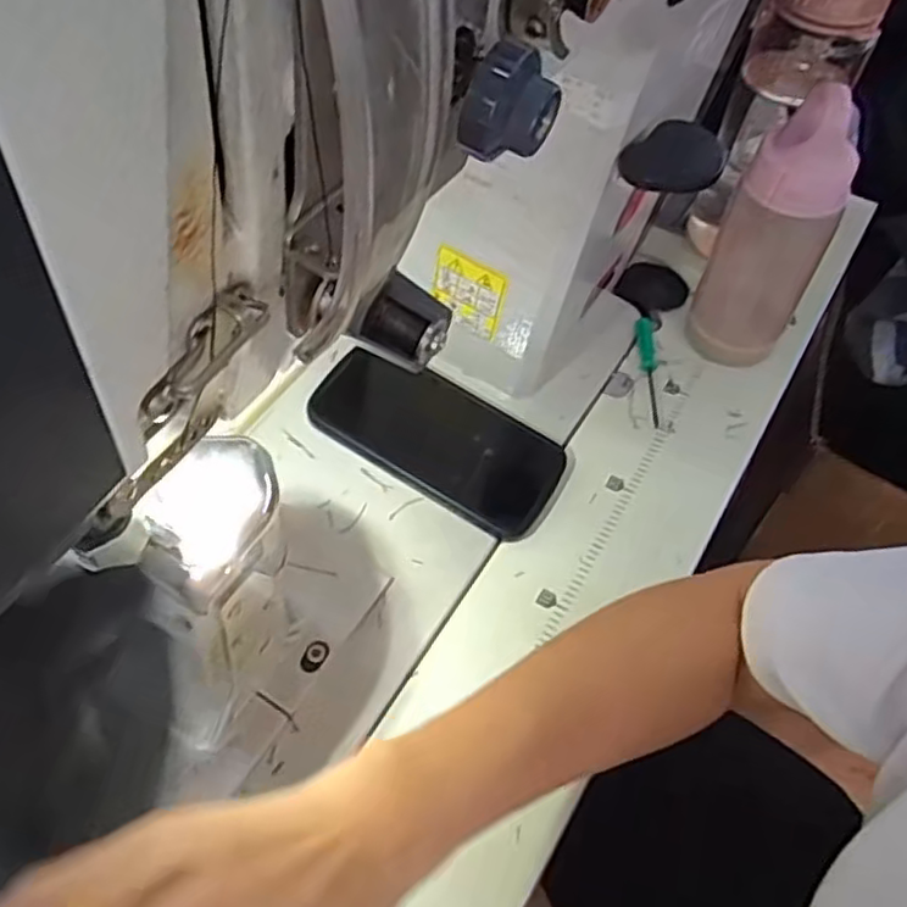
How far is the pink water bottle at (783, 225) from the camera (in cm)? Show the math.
Edges: (847, 85), (711, 359)
Actual size ~ 20.5 cm
Apparent size = sqrt((847 - 711)**2 + (359 - 85)**2) = 306 px
Focal length ~ 810 px
Depth = focal length * actual size / apparent size = 810 * 20.5 / 306 = 54.3 cm
